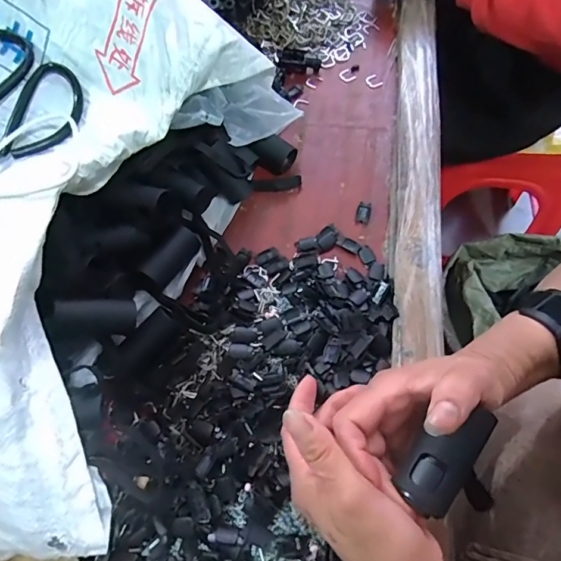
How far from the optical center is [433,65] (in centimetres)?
52.4

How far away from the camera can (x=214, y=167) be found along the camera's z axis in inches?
16.98

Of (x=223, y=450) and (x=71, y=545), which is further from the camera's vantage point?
(x=223, y=450)

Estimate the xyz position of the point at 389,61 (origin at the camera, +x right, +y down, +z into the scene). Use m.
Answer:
(0.139, -0.279, 0.556)

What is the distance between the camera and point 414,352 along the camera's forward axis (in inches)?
14.61

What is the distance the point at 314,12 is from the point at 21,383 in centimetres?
55.8

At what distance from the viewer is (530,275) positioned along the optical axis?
87.4cm

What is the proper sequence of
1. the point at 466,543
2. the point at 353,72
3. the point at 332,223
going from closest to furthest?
1. the point at 466,543
2. the point at 332,223
3. the point at 353,72

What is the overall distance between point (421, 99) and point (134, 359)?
0.417 meters

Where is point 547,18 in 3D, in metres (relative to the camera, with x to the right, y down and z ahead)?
(0.282, -0.276, 0.463)

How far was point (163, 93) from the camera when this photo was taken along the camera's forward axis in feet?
1.307

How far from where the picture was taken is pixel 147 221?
0.401m

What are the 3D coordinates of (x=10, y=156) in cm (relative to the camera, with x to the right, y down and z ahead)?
(-22.9, -10.5, 37.2)

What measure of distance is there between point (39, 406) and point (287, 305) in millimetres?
209

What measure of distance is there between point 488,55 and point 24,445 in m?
0.677

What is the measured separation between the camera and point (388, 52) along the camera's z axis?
57.1 cm

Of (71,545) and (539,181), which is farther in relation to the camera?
(539,181)

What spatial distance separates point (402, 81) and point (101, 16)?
1.103ft

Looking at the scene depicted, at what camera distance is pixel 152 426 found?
1.161 feet

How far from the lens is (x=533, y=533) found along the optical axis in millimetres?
308

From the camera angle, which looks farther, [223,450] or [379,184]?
[379,184]

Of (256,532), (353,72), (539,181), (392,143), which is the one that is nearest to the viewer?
(256,532)

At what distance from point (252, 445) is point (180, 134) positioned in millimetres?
288
